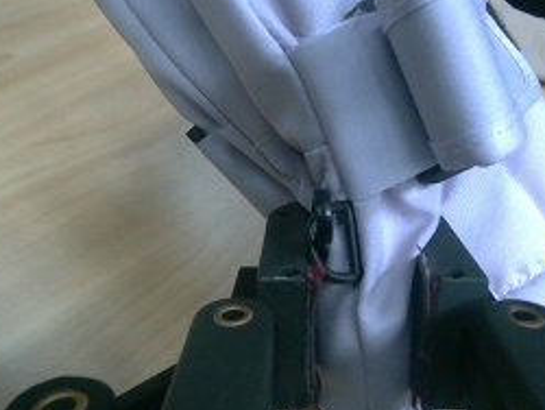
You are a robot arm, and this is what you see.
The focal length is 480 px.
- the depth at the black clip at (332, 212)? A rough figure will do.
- 8 cm
